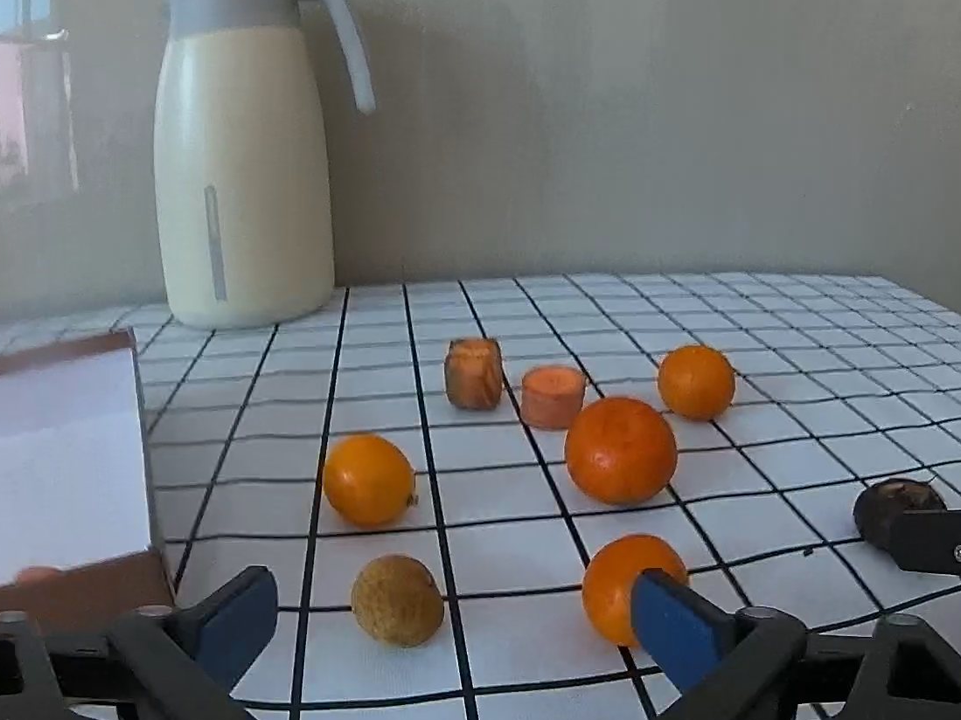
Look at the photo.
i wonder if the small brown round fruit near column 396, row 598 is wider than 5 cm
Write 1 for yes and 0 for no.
0

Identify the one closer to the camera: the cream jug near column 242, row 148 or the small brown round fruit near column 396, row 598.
The small brown round fruit, by the look of it.

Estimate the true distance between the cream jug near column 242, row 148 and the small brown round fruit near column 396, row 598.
That's roughly 345 mm.

